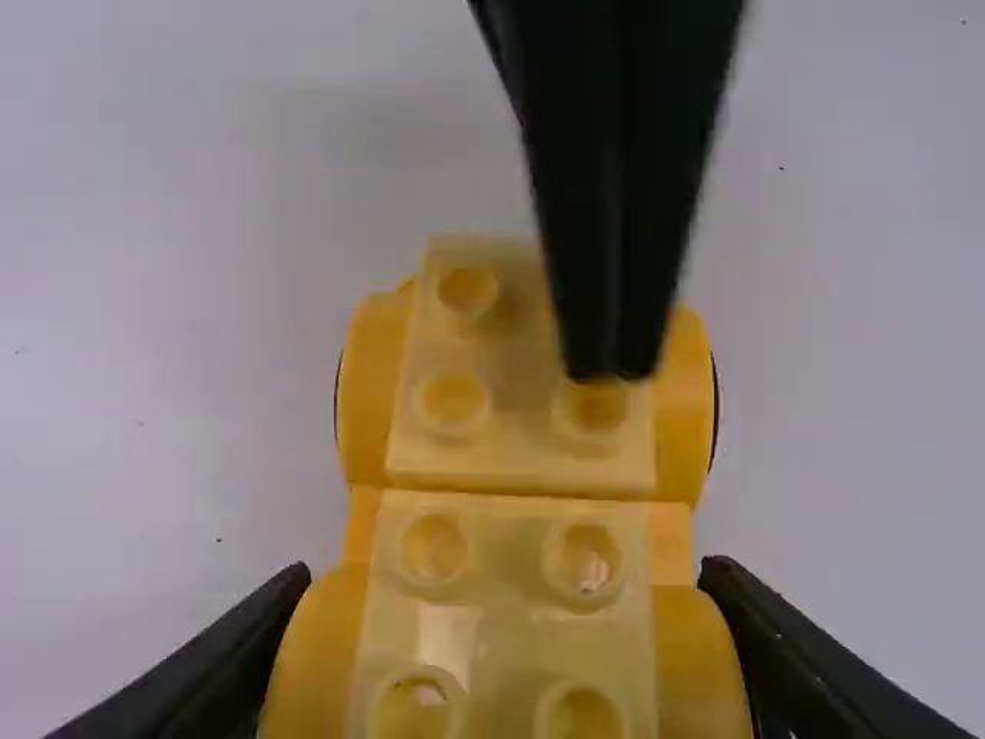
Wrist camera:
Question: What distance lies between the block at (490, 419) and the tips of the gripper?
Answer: 1.4 inches.

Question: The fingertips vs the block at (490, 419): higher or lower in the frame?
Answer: Lower.

